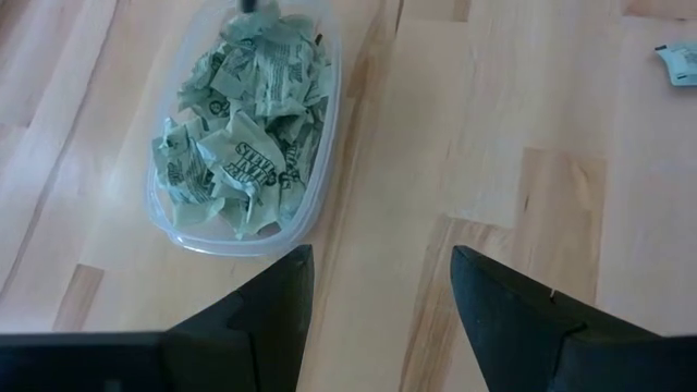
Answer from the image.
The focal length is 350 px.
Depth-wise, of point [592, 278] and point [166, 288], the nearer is point [592, 278].
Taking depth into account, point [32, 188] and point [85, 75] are 9.3 centimeters apart.
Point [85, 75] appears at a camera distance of 26.8 centimeters.
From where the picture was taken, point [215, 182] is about 17.6 centimeters away.
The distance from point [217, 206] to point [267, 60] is 8.4 centimeters.
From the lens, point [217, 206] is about 17.7 centimeters away.
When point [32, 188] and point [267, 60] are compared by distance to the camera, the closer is point [267, 60].
